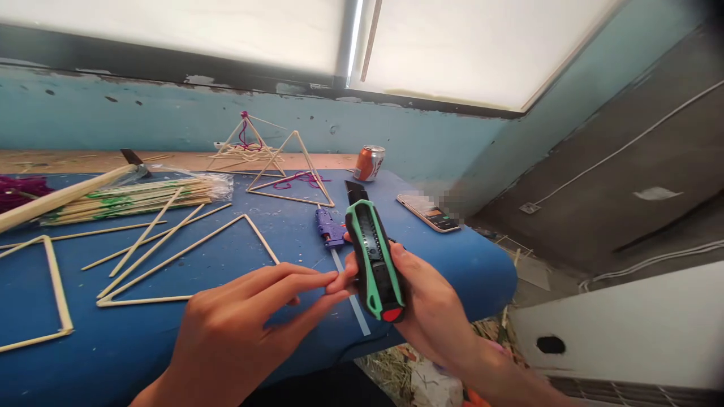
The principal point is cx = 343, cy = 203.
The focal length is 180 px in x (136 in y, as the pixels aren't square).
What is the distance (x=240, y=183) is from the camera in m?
0.42

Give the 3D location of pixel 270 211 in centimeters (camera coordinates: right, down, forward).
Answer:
(-14.0, 2.0, 34.5)

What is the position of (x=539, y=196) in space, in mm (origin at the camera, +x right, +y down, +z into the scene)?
(1478, -68, 1350)

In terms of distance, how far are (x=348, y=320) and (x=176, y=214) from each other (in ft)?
1.13

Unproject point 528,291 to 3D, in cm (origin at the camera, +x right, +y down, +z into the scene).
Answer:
(118.7, 74.3, 114.7)

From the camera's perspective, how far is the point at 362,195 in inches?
6.92

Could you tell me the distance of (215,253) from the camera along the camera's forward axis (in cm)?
25.4

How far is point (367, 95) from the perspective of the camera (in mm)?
595

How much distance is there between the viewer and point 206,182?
0.36 m

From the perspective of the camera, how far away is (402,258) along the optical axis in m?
0.16

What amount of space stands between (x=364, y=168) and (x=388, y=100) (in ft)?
1.36

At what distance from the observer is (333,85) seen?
54.7 cm

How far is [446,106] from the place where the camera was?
707 millimetres

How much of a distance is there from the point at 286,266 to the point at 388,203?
30.9cm

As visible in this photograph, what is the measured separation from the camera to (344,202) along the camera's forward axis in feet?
1.31

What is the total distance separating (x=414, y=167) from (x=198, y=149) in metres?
0.94

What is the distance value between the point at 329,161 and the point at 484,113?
0.77 meters

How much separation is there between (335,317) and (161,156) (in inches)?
26.22
